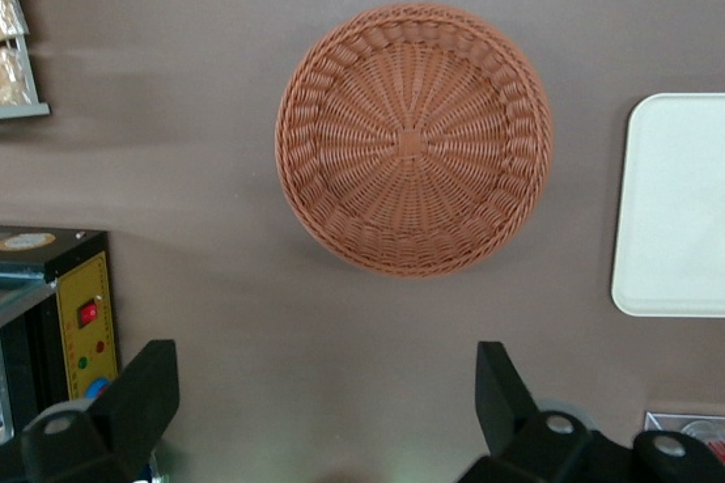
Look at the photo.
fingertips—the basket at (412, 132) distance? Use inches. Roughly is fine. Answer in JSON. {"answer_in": 17}
